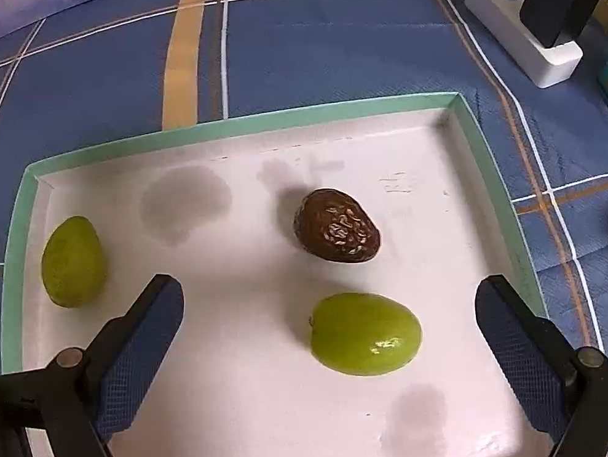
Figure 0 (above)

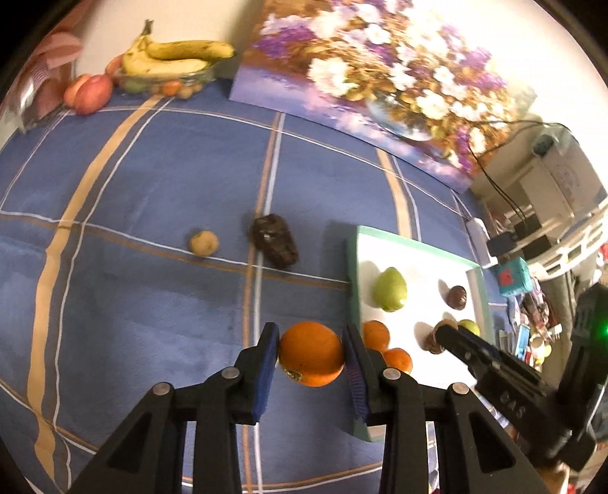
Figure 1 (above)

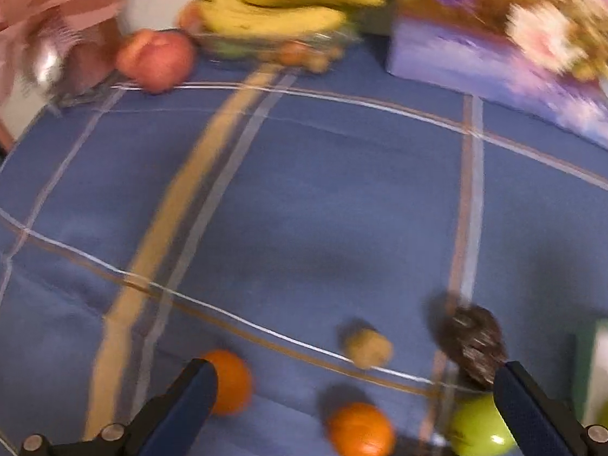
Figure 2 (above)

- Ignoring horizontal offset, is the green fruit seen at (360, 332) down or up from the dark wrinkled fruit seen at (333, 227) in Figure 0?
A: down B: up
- A
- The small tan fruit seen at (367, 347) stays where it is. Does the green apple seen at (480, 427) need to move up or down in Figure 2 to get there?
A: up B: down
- A
